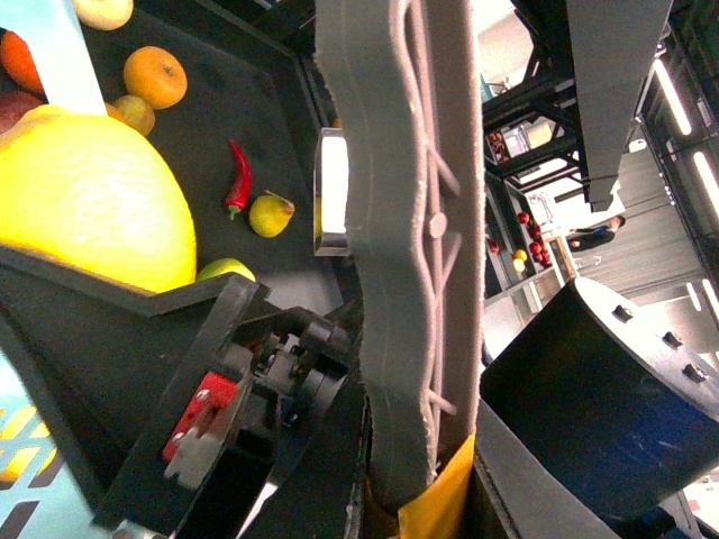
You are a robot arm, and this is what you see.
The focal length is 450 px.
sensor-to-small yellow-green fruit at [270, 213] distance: 0.73 m
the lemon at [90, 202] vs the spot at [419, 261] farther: the lemon at [90, 202]
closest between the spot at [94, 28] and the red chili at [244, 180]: the spot at [94, 28]
